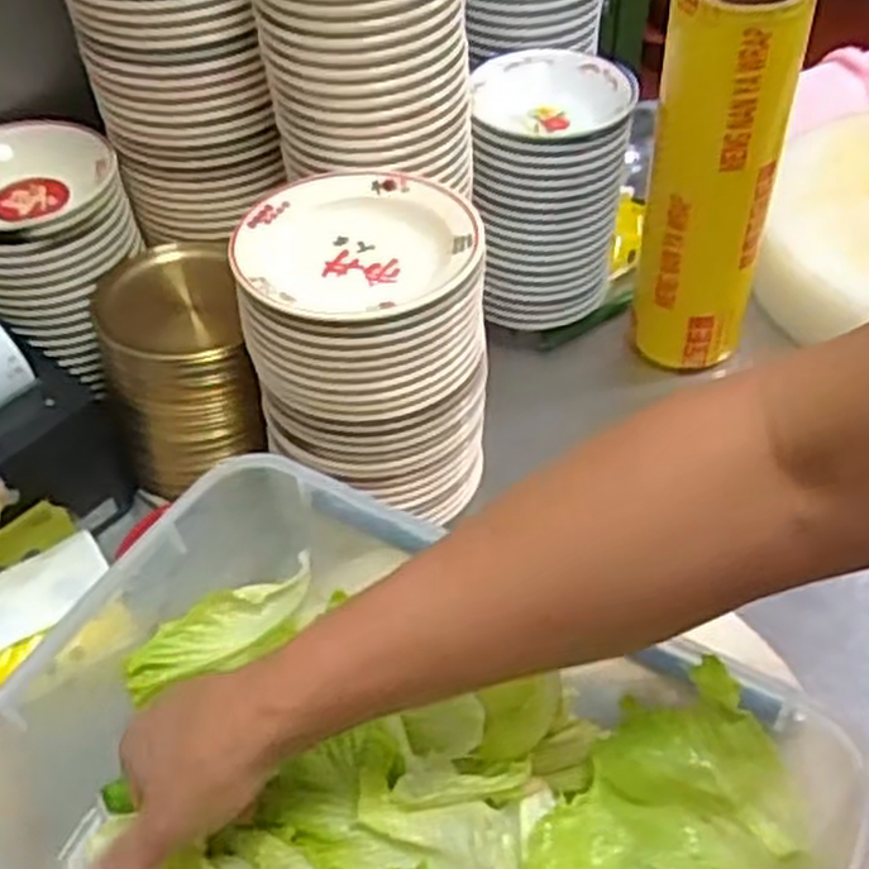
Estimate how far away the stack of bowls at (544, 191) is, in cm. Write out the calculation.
Endpoints: (553, 49), (553, 330)
Real size ~ 23.5 cm
Size in pixels = 330 - 49 = 281 px
Focal length ~ 1010 px
Depth = focal length * real size / size in pixels = 1010 * 23.5 / 281 = 84.5 cm
